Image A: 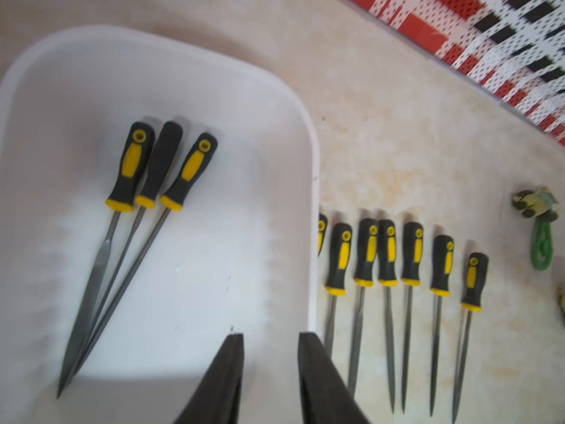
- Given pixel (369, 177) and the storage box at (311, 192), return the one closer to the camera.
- the storage box at (311, 192)
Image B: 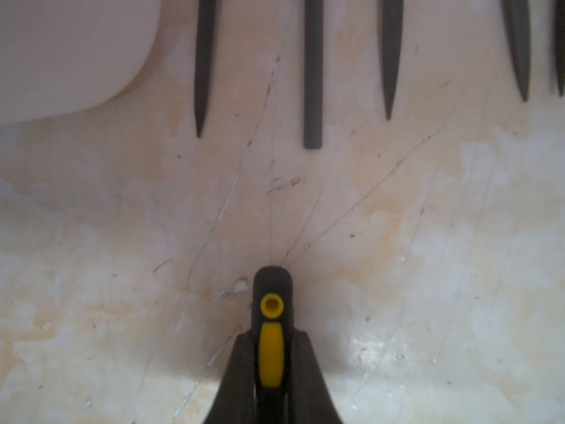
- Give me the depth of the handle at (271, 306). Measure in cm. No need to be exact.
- around 9 cm
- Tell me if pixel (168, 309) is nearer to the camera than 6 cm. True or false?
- false
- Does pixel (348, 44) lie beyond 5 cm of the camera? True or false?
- true
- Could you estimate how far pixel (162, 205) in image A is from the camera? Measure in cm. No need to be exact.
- around 18 cm
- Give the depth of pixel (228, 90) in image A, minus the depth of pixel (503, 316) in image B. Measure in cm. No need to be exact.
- 6 cm
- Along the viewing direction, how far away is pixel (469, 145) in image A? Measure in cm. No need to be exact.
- around 33 cm
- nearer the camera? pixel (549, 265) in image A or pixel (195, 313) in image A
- pixel (195, 313) in image A
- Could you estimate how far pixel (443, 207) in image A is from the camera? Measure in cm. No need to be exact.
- around 30 cm
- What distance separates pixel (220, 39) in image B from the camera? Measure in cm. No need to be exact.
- around 10 cm
